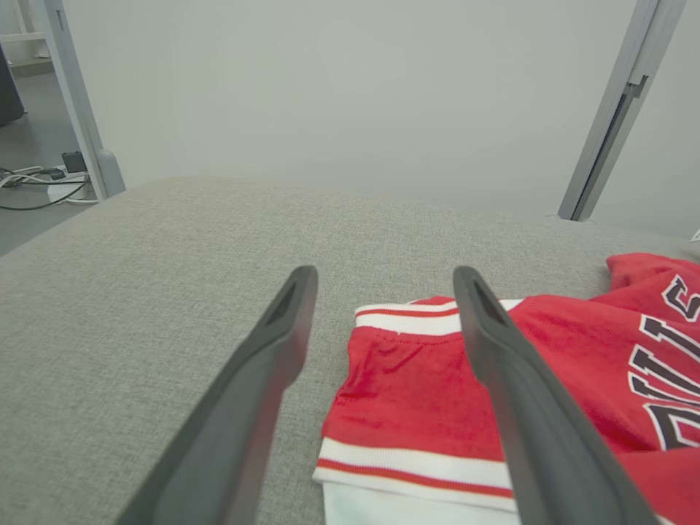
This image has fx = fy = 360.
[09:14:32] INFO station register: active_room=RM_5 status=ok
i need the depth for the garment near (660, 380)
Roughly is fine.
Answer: Approximately 164 mm
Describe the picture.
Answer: Two dark gripper fingers reach over a red garment with white trim and black-and-white lettering, lying on a grey textured surface in front of pale panels.
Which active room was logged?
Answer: The logged active room is RM_5.
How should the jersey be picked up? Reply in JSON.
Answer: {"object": "jersey", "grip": "pinch a fold of the fabric gently", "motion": "lift slowly so it doesn't snag or drag"}
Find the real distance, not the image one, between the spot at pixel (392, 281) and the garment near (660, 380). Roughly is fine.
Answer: Approximately 169 mm
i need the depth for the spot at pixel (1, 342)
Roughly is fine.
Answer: Approximately 226 mm
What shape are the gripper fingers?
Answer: Long and narrow with rounded tips
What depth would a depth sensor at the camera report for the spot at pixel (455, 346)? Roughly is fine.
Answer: Approximately 175 mm
